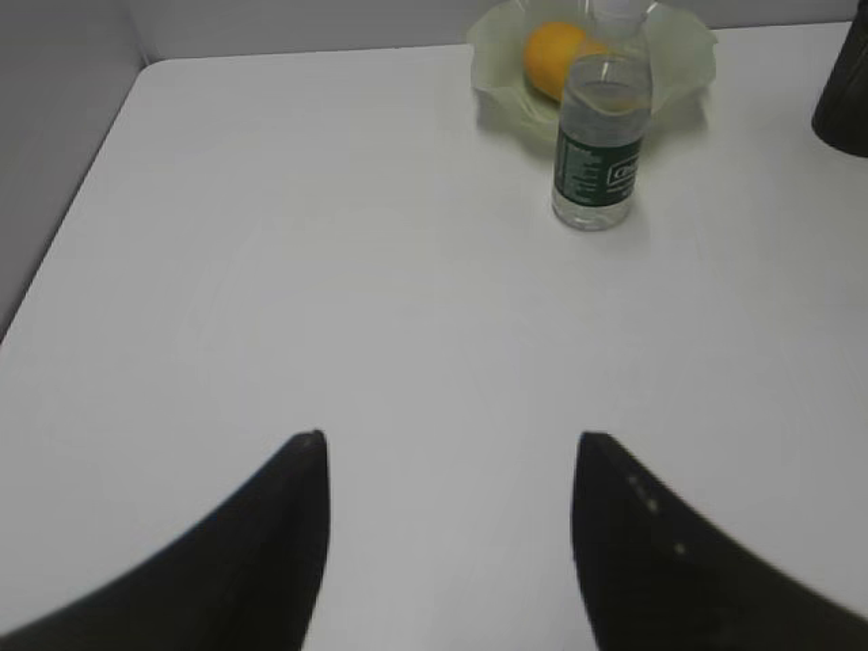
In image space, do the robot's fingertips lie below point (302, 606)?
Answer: No.
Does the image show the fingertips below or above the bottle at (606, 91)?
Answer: The fingertips appear below the bottle at (606, 91) in the image.
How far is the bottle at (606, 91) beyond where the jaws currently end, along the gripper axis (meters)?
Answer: The forward offset of the bottle at (606, 91) from the gripper's fingertips along the approach axis is 0.342 m.
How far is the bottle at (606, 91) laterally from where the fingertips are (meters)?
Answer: To line the gripper up with the bottle at (606, 91), it needs to move 0.104 m right.
